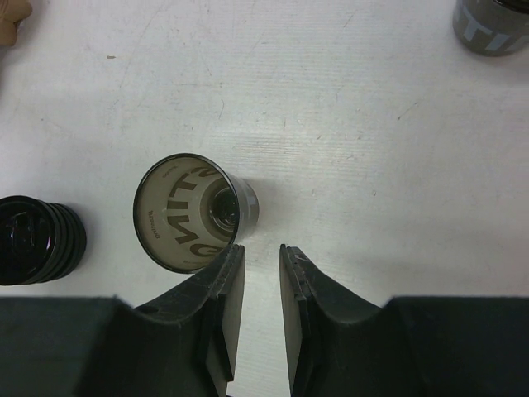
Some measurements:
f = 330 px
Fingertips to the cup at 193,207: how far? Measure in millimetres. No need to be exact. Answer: I'd put it at 180 mm.
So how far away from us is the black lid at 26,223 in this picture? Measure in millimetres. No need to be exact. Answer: About 345 mm from the camera.
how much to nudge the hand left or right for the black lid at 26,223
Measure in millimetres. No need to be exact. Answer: Roughly 250 mm left for the black lid at 26,223.
